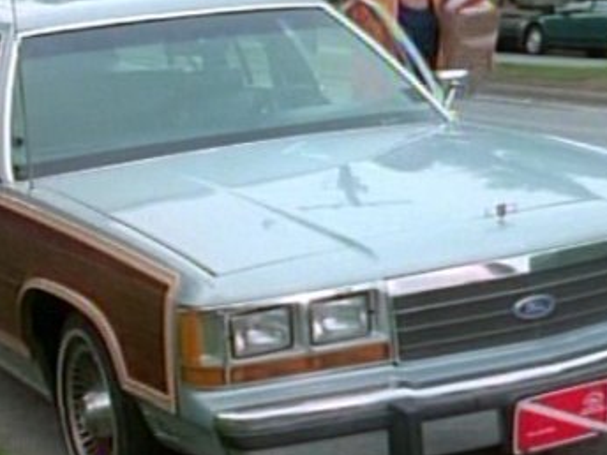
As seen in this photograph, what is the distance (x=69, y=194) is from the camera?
489cm

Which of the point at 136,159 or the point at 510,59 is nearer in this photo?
the point at 136,159

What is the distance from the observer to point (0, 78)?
545 centimetres

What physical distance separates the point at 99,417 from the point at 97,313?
37cm

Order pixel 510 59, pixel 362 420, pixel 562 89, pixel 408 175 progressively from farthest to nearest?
pixel 510 59 > pixel 562 89 > pixel 408 175 > pixel 362 420

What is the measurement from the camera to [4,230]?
5.09 meters

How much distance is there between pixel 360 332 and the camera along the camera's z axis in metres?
4.15

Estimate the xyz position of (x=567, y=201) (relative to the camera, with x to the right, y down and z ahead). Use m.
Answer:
(0.75, -0.07, 4.58)

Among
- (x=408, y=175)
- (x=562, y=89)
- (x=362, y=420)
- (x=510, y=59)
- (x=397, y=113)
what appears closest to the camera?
(x=362, y=420)

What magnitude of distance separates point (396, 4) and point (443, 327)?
331 centimetres

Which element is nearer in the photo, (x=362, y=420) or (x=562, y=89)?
(x=362, y=420)

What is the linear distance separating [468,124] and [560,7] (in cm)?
2686

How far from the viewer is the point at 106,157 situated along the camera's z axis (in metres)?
5.18

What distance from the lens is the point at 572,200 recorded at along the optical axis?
460 cm

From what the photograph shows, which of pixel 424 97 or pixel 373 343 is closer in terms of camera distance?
pixel 373 343

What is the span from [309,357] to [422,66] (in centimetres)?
259

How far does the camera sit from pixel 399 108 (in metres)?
5.77

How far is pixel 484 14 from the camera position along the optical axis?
749 centimetres

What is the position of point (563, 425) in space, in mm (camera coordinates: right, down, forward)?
(686, 523, 4285)

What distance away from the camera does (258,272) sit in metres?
4.12

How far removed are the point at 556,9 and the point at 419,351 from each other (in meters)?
28.8

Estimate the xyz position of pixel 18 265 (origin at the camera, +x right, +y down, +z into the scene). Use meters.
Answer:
(-0.89, 0.12, 5.02)

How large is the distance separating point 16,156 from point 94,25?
0.64 metres
